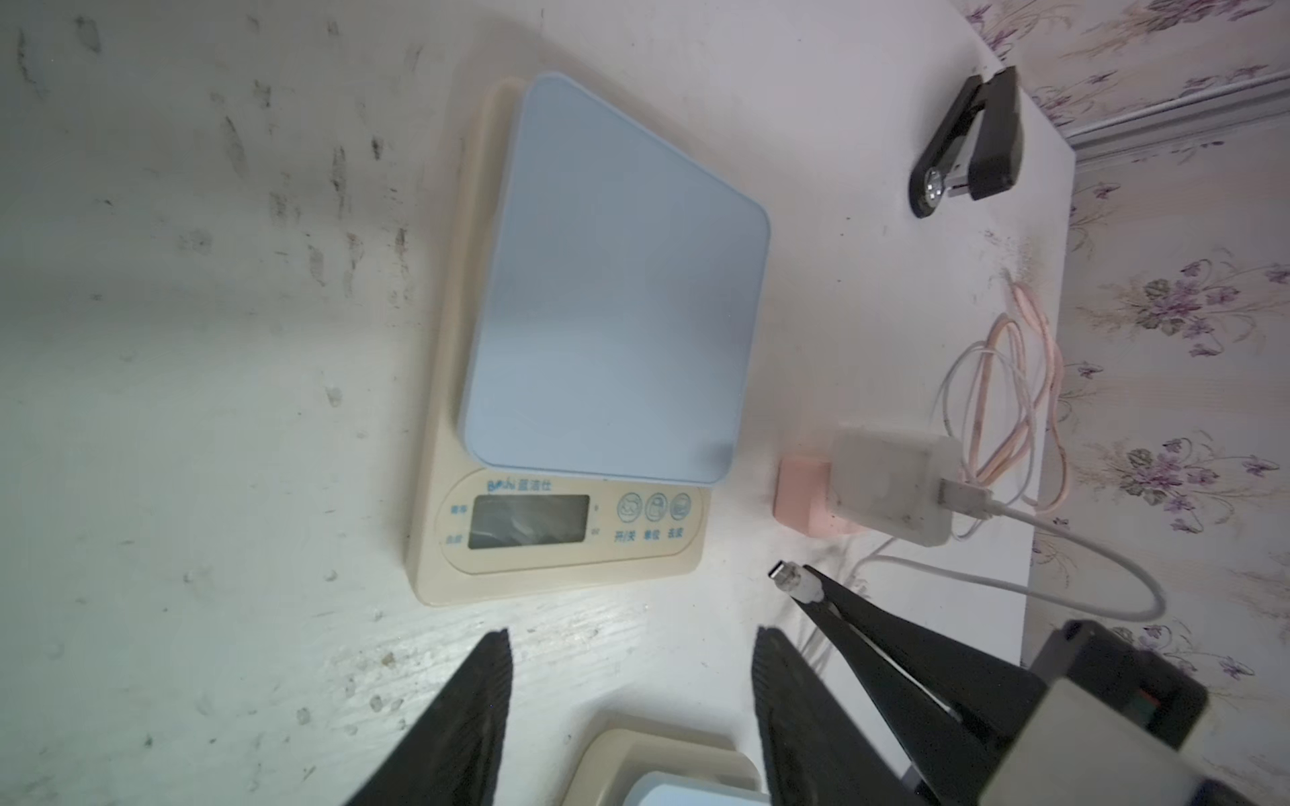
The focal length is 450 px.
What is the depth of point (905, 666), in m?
0.163
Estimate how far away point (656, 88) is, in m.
0.212
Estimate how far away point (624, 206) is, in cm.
16.7
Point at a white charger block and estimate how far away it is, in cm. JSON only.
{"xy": [893, 465], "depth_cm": 24.2}
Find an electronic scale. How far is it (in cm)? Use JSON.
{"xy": [517, 527], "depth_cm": 17.1}
